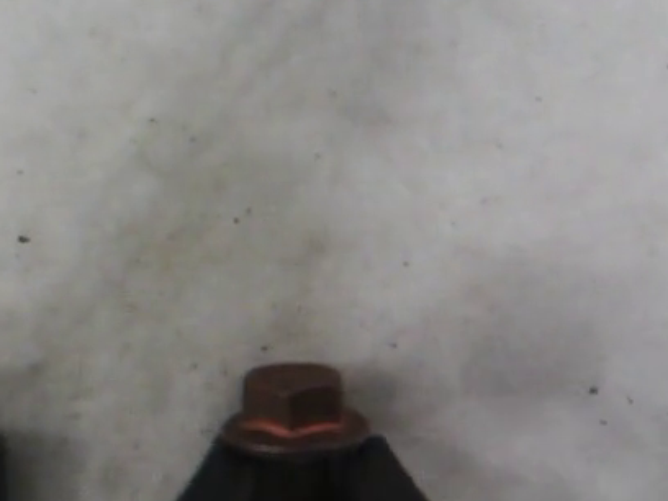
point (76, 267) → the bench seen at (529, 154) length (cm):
7
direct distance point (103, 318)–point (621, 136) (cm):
8
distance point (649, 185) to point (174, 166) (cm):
7
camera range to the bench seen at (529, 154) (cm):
12
